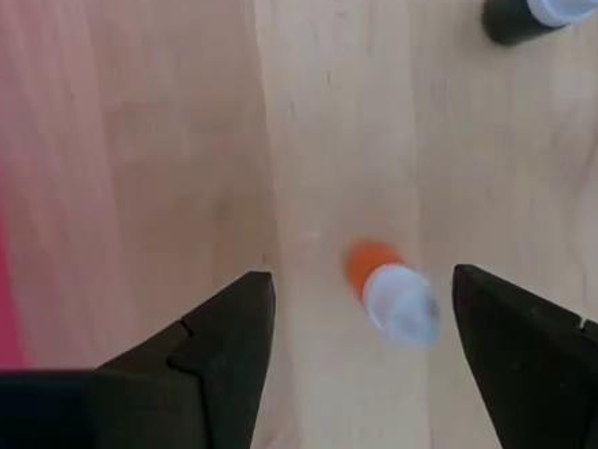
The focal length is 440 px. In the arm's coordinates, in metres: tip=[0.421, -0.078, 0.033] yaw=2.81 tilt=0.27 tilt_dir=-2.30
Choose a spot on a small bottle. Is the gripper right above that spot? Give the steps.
Small bottle: at (394, 291)
Spot straight below the gripper: (339, 248)
Offset right in the image ≈ 0.010 m
Offset up in the image ≈ -0.004 m
Image right, in the arm's axes = (cos(yaw), sin(yaw)) = (cos(2.81), sin(2.81)) = (-0.946, 0.326)
Image up, in the arm's axes = (-sin(yaw), cos(yaw)) = (-0.326, -0.946)
Move = offset right * image right + offset up * image up = 0.010 * (-0.946, 0.326) + (-0.004) * (-0.326, -0.946) = (-0.008, 0.007) m
New position = tip + move = (0.421, -0.078) + (-0.008, 0.007) = (0.413, -0.071) m
Distance to move = sqrt((-0.008)^2 + 0.007^2) = 0.011 m
Lined up (within 0.02 m)? 0.011 < 0.02, so yes
